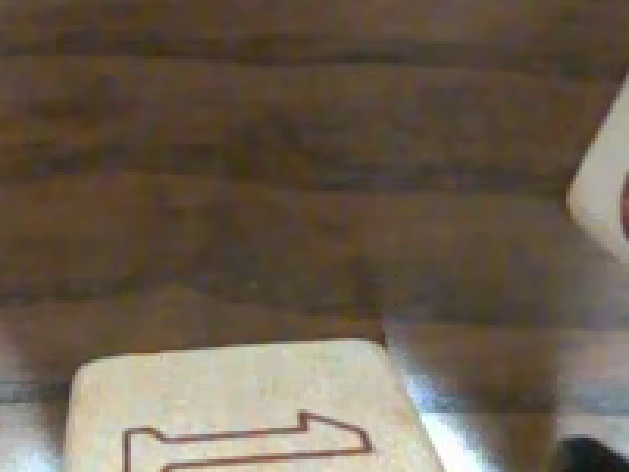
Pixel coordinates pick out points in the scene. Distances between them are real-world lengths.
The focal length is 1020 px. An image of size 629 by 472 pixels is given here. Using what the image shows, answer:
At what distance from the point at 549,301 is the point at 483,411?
0.041 ft

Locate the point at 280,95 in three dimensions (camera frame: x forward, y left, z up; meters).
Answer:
(0.088, 0.003, 0.012)

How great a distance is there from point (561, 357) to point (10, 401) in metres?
0.052

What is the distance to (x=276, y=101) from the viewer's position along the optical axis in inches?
3.48

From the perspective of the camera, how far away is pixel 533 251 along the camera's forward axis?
0.319 feet

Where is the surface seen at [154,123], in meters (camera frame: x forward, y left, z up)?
(0.087, 0.014, 0.010)

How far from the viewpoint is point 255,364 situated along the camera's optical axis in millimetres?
92

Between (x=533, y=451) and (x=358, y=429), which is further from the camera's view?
(x=533, y=451)

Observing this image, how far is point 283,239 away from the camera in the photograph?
3.67 inches

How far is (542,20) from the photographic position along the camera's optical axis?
0.090 meters

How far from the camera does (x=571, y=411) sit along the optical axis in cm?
10.4

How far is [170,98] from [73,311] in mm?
22

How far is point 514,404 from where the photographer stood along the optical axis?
10.3cm

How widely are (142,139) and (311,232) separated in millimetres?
18

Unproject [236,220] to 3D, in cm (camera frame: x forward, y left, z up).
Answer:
(9.2, 0.7, 0.2)

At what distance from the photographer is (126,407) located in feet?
0.282

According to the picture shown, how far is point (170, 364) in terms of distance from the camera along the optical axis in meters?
0.092
